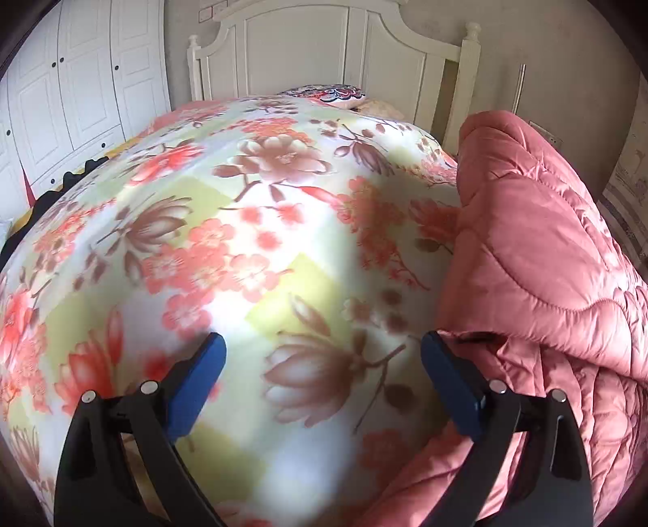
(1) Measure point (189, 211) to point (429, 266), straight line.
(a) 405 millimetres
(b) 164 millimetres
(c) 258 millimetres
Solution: b
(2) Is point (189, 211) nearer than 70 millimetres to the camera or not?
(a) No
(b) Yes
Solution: a
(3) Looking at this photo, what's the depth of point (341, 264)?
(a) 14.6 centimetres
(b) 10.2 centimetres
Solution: a
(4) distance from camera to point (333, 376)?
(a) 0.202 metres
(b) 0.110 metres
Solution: b
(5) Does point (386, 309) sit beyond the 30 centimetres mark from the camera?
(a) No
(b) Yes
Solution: a
